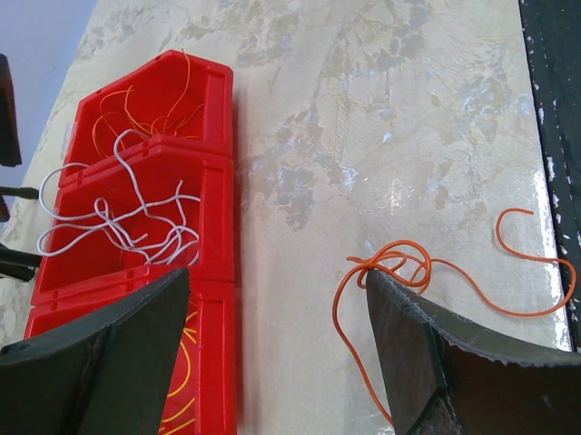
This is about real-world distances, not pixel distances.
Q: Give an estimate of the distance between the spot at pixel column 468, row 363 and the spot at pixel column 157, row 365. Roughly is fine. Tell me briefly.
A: Straight line: 9 centimeters.
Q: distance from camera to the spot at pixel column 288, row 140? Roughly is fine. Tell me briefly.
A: It's 35 centimeters away.
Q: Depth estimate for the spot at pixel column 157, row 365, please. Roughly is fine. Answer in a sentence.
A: The camera is 11 centimeters from the spot at pixel column 157, row 365.
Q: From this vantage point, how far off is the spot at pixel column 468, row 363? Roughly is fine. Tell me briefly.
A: About 6 centimeters from the camera.
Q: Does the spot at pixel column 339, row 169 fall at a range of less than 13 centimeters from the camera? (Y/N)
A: N
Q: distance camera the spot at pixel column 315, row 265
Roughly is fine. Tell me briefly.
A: The depth is 29 centimeters.
